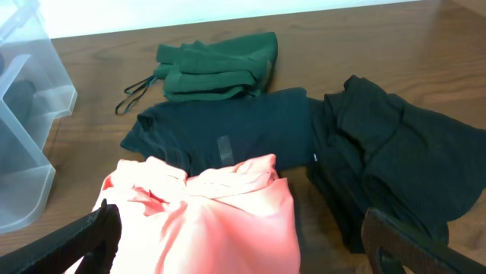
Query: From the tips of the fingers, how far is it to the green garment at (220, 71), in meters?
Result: 0.24 m
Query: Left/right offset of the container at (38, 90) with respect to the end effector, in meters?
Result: left: 0.27 m
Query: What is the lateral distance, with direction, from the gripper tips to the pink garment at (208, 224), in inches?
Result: left: 1 in
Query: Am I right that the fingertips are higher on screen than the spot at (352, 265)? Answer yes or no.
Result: yes
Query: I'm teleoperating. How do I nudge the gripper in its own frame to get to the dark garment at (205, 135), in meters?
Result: left: 0.04 m, then down: 0.04 m, then forward: 0.17 m
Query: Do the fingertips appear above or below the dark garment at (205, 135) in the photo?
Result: below
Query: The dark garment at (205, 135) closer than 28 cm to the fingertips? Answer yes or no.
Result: yes
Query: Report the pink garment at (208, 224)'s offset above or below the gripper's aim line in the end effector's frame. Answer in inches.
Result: down: 3 in
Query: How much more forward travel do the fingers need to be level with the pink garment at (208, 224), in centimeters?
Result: 7 cm
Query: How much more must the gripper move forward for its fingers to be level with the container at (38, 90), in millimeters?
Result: 246 mm
